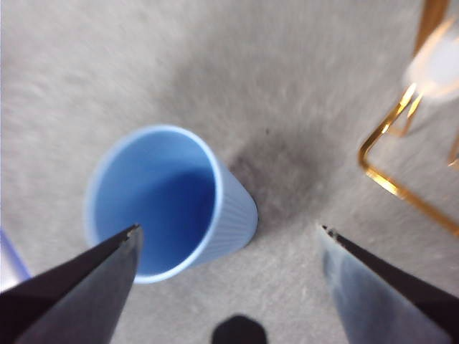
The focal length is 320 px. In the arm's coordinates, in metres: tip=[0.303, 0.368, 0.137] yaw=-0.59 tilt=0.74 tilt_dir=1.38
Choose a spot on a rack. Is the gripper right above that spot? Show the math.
Rack: at (395, 183)
Spot straight below the gripper: (286, 250)
Offset right in the image ≈ 0.078 m
Offset up in the image ≈ 0.044 m
Image right, in the arm's axes = (cos(yaw), sin(yaw)) = (cos(-0.59), sin(-0.59)) = (0.831, -0.556)
Image up, in the arm's axes = (-sin(yaw), cos(yaw)) = (0.556, 0.831)
Move = offset right × image right + offset up × image up = 0.078 × (0.831, -0.556) + 0.044 × (0.556, 0.831) = (0.089, -0.007) m
Goal = tip + move = (0.303, 0.368) + (0.089, -0.007) = (0.392, 0.361) m
Distance to move = √(0.089² + (-0.007)²) = 0.089 m
Lined up (within 0.02 m)? 0.089 ≥ 0.02, so no
